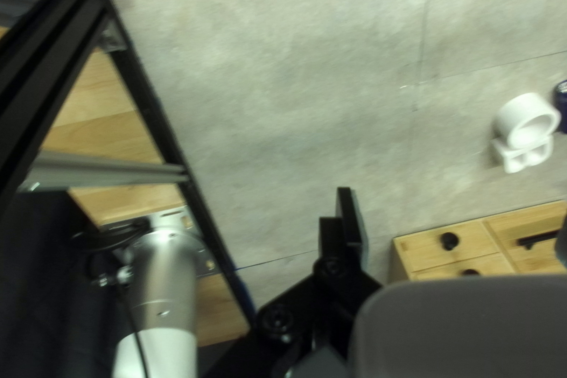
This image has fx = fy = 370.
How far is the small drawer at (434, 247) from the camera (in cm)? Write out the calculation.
Actual size ~ 16.8 cm
Endpoints: (398, 256), (489, 235)
Size in the image = sqrt((489 - 398)**2 + (256 - 235)**2) = 93 px
Distance from the camera = focal length * actual size / size in the image = 370 * 16.8 / 93 = 66.8 cm
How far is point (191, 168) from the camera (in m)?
0.499
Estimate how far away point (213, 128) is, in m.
0.461
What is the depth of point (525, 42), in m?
0.452
